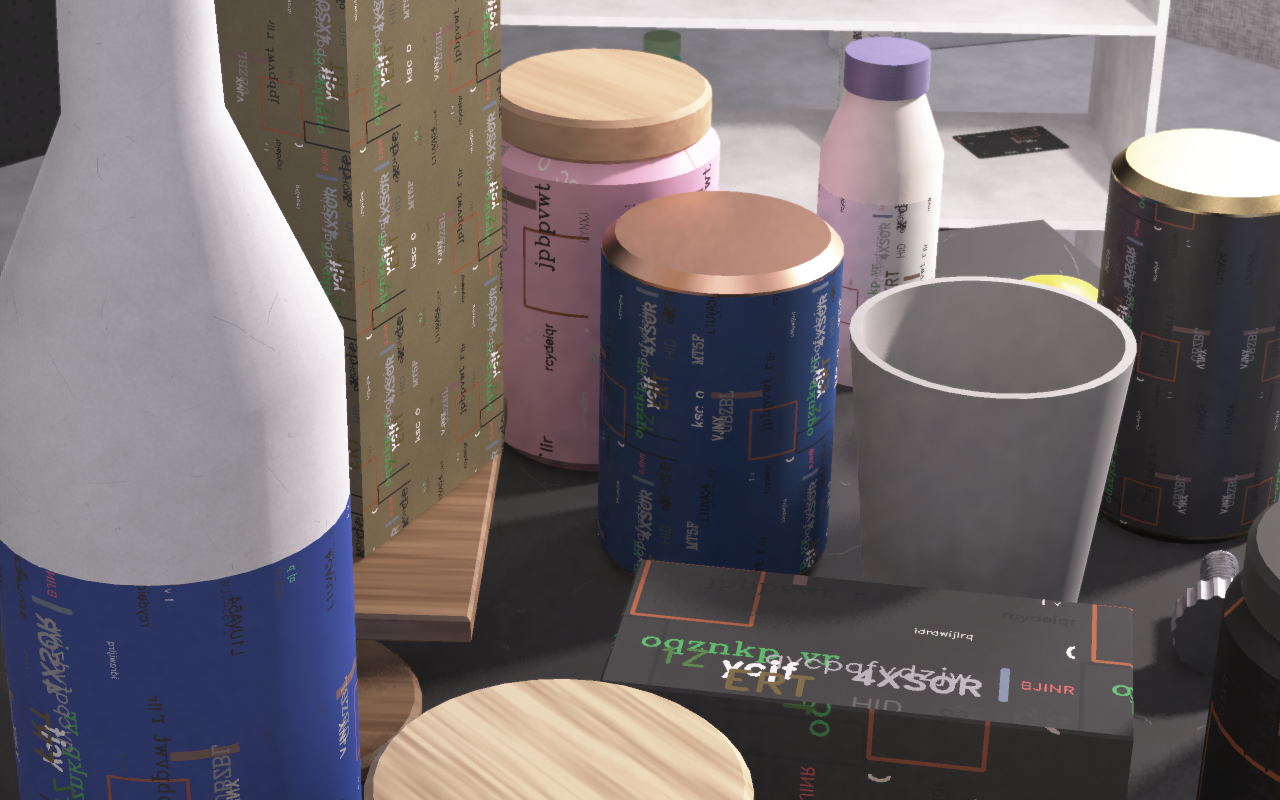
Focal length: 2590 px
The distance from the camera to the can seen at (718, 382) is 77.0 centimeters.
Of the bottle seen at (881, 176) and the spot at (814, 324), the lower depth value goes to the spot at (814, 324).
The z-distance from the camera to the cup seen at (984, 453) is 69.5 centimeters.
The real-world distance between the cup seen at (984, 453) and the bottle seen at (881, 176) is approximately 22.9 centimeters.
